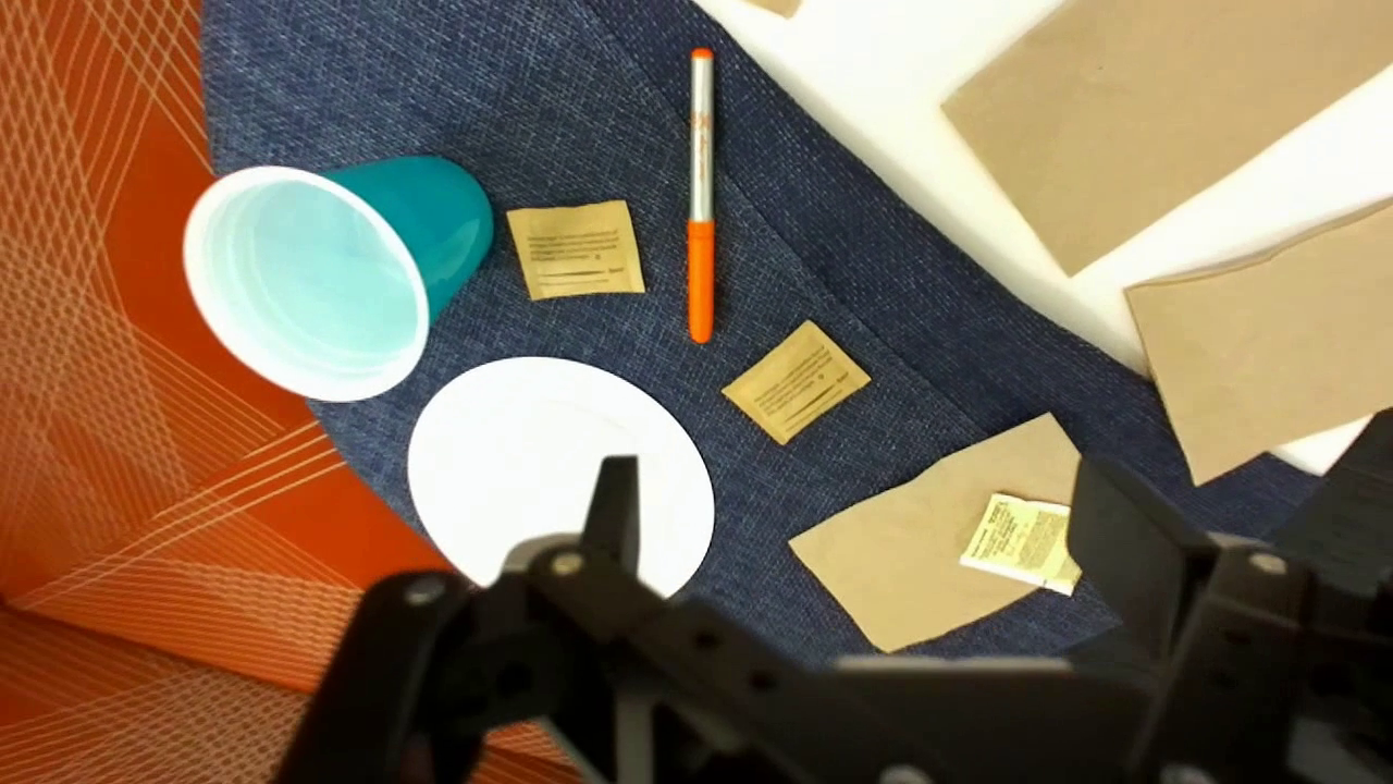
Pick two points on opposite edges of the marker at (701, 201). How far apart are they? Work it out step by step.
Physical span ~ 14.1 cm
Edges: (701, 48), (701, 342)
Span in pixels = 342 - 48 = 294 px
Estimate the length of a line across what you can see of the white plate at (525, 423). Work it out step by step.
Physical span ~ 18.5 cm
Edges: (408, 465), (709, 483)
Span in pixels = sqrt((709 - 408)**2 + (483 - 465)**2) = 302 px
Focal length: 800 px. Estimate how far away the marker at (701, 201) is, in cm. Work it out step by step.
Depth = focal length * physical span / span in pixels = 800 * 14.1 / 294 = 38.4 cm
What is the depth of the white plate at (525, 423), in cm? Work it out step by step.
Depth = focal length * physical span / span in pixels = 800 * 18.5 / 302 = 49.0 cm
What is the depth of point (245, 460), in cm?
83.6
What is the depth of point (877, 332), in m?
0.41
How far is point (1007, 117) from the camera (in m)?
0.35
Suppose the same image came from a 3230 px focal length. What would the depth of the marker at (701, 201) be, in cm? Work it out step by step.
Depth = focal length * physical span / span in pixels = 3230 * 14.1 / 294 = 154.9 cm
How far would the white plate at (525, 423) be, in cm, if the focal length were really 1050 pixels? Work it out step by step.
Depth = focal length * physical span / span in pixels = 1050 * 18.5 / 302 = 64.3 cm
